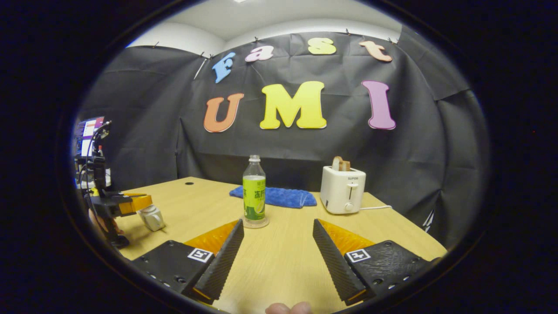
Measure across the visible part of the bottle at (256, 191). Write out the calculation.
Actual size ~ 6.0 cm
Edge pixels: (242, 192), (265, 191)
Size in the image = sqrt((265 - 242)**2 + (192 - 191)**2) = 23 px
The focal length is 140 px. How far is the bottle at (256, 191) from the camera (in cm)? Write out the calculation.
Depth = focal length * actual size / size in the image = 140 * 6.0 / 23 = 36.5 cm
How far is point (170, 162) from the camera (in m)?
0.907
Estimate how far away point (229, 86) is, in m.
0.864
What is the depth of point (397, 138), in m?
0.483
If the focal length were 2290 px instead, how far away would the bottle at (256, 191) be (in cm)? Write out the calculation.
Depth = focal length * actual size / size in the image = 2290 * 6.0 / 23 = 597.4 cm
